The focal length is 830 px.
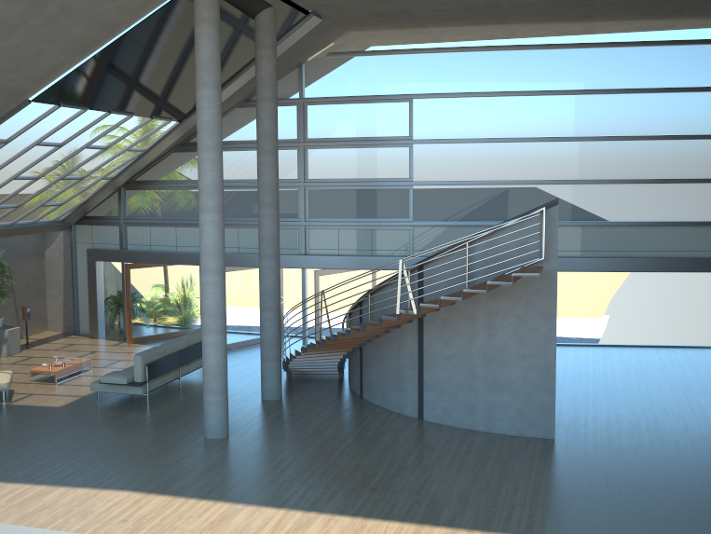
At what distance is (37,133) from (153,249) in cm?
605

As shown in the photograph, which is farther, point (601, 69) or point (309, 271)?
point (309, 271)

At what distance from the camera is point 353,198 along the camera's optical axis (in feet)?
59.9

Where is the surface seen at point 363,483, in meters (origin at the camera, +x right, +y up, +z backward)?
(0.11, -2.82, -10.80)

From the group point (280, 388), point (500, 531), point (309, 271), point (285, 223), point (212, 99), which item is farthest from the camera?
point (309, 271)

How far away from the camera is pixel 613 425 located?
524 inches

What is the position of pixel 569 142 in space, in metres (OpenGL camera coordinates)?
(4.50, 2.62, -17.43)

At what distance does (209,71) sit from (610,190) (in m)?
9.33

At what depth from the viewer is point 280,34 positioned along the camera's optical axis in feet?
51.7

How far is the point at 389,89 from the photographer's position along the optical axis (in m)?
17.9

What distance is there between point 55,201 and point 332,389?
26.4 feet

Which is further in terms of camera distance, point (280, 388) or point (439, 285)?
point (280, 388)

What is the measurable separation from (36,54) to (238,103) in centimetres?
734

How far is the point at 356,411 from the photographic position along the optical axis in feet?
46.4

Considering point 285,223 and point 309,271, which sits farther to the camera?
point 309,271

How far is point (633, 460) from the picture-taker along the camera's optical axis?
38.2 feet

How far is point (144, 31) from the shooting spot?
12616mm

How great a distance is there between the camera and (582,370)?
17122 millimetres

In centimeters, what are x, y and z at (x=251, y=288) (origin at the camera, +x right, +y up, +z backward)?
(-251, -51, -1982)

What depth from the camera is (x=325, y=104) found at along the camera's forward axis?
1819cm

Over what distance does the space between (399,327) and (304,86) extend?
7.08 metres

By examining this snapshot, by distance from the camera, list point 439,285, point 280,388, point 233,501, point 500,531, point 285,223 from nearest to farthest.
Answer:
1. point 500,531
2. point 233,501
3. point 439,285
4. point 280,388
5. point 285,223

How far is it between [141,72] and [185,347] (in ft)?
17.3
